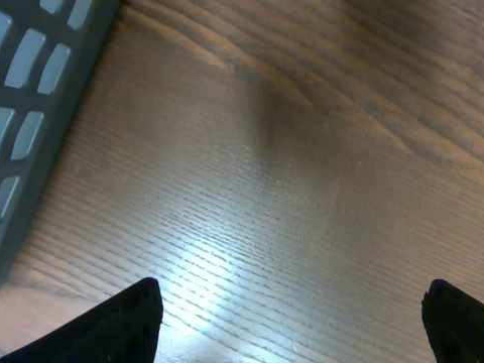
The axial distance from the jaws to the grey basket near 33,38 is 8.1 centimetres.
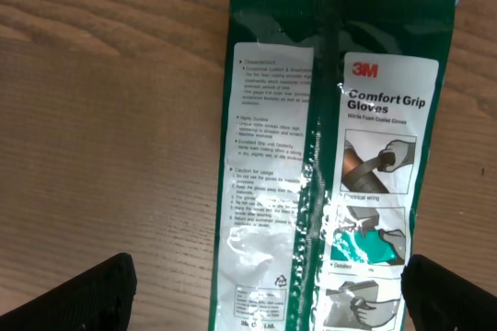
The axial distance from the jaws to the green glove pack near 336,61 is 11.9 centimetres.
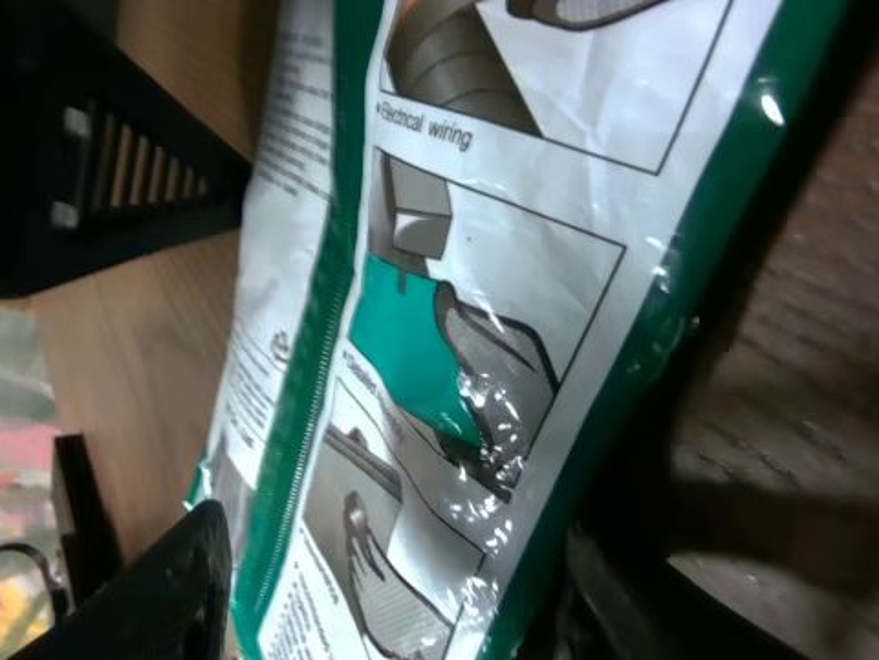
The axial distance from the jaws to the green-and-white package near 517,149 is 2.1 centimetres.
